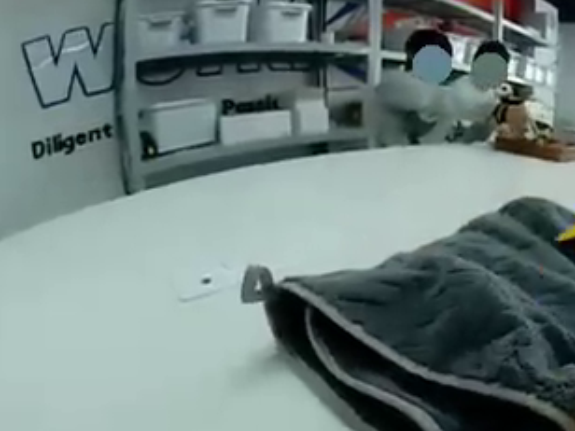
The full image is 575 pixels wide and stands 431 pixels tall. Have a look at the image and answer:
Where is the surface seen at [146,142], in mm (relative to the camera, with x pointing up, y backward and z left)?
(449, -2203, 830)

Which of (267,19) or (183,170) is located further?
(183,170)

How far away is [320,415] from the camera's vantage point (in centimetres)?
18.7

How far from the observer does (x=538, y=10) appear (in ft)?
12.748

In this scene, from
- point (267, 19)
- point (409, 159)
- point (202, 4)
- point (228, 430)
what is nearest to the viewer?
point (228, 430)

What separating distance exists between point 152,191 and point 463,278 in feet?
2.552

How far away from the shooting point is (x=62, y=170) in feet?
7.136

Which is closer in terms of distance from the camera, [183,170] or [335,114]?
[183,170]

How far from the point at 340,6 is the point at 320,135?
126.2 cm

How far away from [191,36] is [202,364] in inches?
83.27

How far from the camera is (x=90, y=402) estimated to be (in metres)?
0.214

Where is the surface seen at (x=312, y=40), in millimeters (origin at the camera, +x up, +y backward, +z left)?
(1371, -2885, -119)

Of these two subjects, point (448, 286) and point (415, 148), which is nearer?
point (448, 286)

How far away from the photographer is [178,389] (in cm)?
22.0

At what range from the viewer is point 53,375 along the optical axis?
0.802 ft

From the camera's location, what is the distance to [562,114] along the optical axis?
4551 mm

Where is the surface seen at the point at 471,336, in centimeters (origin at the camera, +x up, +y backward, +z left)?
(-6.0, -17.8, -9.2)

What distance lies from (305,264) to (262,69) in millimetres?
2623

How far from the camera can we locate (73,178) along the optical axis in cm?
222.5

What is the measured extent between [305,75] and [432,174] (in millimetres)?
2381

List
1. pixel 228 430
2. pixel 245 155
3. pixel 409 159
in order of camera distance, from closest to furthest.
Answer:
1. pixel 228 430
2. pixel 409 159
3. pixel 245 155

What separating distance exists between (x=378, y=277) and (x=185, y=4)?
263.5 centimetres

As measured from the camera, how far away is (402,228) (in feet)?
1.499
